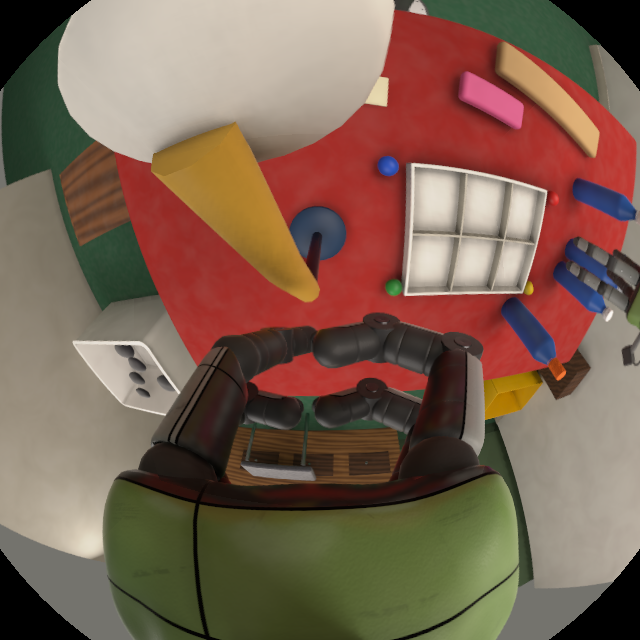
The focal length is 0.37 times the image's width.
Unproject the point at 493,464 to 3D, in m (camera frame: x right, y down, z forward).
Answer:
(2.086, 1.738, 1.933)

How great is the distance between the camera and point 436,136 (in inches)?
9.66

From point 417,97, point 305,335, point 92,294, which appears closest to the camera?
point 305,335

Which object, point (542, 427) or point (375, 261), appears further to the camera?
point (542, 427)

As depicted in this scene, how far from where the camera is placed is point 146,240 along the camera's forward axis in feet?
1.181

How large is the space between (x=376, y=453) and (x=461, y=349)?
2415mm

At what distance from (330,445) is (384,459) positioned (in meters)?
0.566

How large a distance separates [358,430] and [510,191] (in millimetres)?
2450

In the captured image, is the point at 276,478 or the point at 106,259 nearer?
the point at 106,259

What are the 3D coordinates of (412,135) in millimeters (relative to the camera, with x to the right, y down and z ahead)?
(133, -266, 251)

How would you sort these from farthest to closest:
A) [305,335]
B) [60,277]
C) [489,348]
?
[60,277]
[489,348]
[305,335]

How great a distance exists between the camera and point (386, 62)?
0.590ft

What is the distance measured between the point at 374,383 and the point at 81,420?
2.313 metres

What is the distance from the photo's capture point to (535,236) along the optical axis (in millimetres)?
295

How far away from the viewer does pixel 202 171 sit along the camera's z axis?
3.6 cm

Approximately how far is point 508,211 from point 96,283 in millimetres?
2365

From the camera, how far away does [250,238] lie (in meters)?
0.067

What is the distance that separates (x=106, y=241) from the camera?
1096mm

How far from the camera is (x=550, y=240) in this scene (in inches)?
12.15

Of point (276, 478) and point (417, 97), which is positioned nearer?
point (417, 97)

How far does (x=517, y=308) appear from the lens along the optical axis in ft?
1.221

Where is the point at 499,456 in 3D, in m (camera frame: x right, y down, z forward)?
(2.213, 1.683, 1.984)

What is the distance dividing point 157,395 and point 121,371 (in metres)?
0.419
